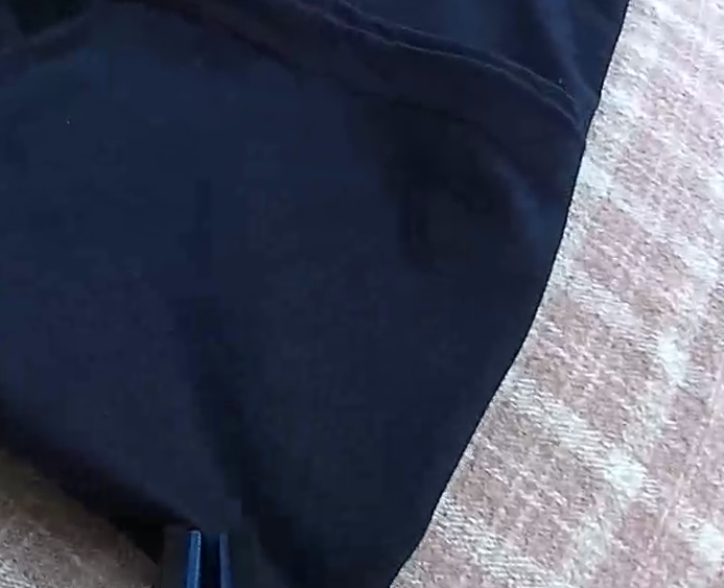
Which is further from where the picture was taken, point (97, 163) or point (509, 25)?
point (509, 25)

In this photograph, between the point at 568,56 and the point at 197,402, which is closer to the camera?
the point at 197,402

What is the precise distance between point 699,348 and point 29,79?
23.3 cm

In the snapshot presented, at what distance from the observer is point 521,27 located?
21.8 centimetres

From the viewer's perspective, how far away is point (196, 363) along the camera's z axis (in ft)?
0.491

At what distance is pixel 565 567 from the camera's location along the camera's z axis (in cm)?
16.2

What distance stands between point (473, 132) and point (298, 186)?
56 millimetres

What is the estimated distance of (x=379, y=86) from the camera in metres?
0.191

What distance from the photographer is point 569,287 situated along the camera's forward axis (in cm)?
19.2

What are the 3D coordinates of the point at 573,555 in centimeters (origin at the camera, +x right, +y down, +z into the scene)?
(6.3, 7.0, 16.3)

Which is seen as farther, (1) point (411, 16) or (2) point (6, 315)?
(1) point (411, 16)

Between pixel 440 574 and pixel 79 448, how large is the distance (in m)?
0.097

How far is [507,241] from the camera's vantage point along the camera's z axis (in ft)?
0.583

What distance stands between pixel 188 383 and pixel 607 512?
12.4cm

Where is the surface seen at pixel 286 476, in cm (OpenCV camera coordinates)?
(-1.7, 4.2, 14.3)

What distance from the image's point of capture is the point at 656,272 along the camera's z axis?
202 mm

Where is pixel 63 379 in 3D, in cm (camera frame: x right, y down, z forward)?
(-7.0, 2.0, 13.8)

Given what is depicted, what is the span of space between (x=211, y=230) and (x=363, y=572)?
0.094 metres

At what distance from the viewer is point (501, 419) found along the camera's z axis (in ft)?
0.568

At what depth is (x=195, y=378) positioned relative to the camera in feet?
0.486

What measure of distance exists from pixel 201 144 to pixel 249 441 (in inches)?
3.35
